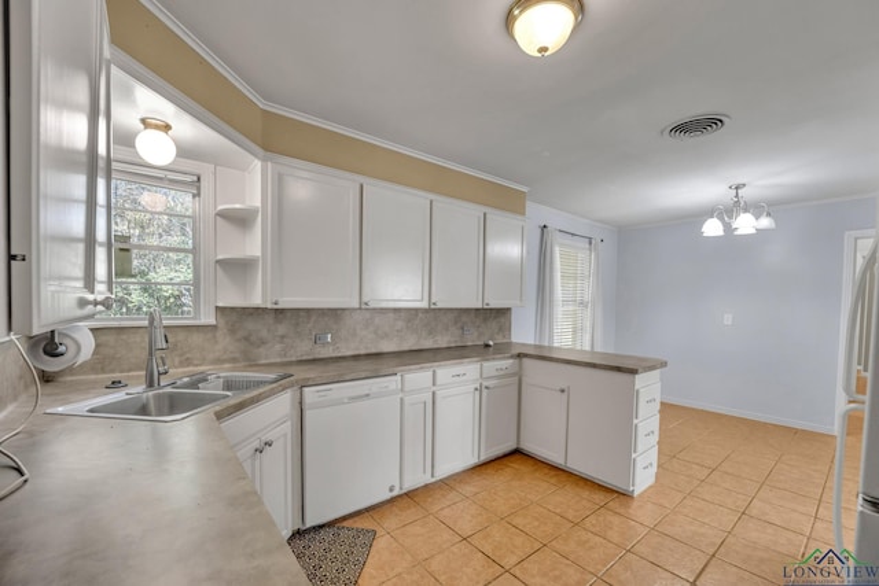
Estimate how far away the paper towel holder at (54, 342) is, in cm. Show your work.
Opposite edges: (53, 329), (53, 357)
True size ≈ 9.6 cm
Size in pixels = 357 - 329 = 28 px
Focal length ≈ 360 px
Distance = focal length · true size / size in pixels = 360 · 9.6 / 28 = 123.4 cm
